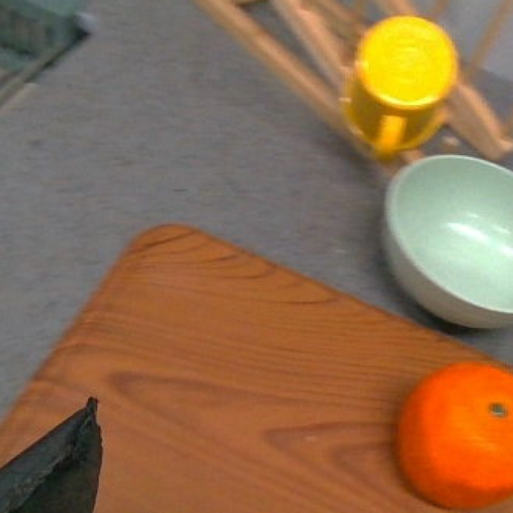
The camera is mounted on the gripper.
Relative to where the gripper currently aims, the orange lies 74 mm to the right and 134 mm down.
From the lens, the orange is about 305 mm away.
